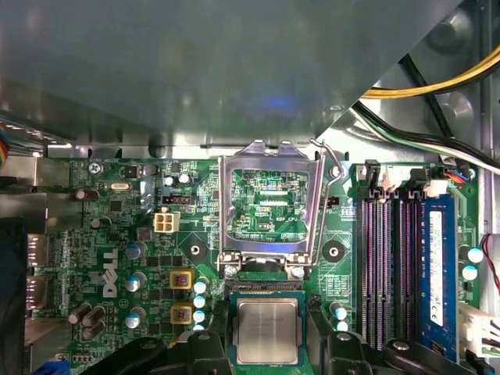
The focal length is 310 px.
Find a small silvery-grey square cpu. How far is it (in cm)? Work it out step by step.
Pixel: (268, 331)
Endpoints: (237, 331), (298, 331)
Apparent span = 298 − 237 = 61 px
Physical span ≈ 2.9 cm
Depth = focal length × physical span ÷ apparent span = 310 × 2.9 ÷ 61 = 14.7 cm
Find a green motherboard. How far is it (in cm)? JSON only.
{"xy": [134, 187], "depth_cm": 16.9}
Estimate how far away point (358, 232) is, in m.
0.17
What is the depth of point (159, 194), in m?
0.17
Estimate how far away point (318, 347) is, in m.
0.11
